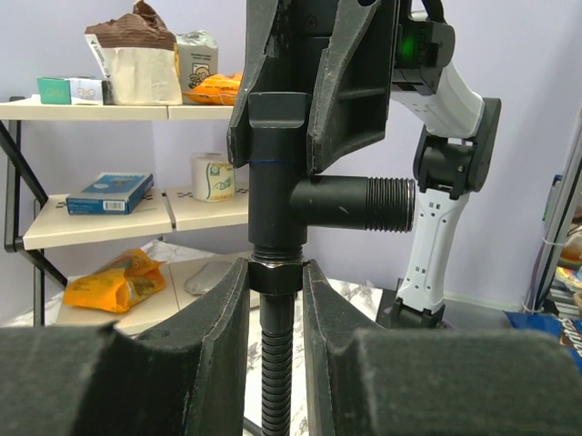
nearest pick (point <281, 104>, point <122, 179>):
Point <281, 104>
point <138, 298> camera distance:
29.1 in
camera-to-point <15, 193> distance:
23.3 in
